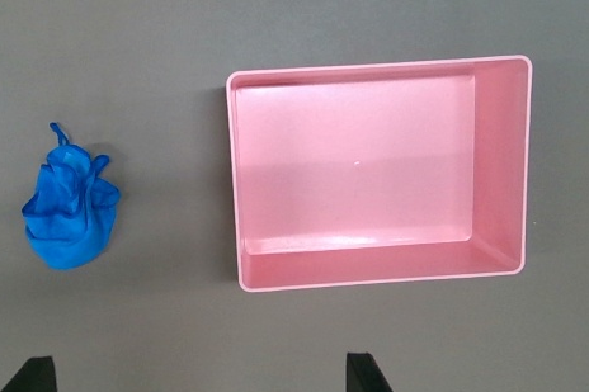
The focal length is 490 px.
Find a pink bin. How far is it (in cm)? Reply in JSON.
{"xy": [381, 173], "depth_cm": 62.3}
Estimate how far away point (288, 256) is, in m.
0.632
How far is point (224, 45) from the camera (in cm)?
59.4
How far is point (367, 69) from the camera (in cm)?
52.2
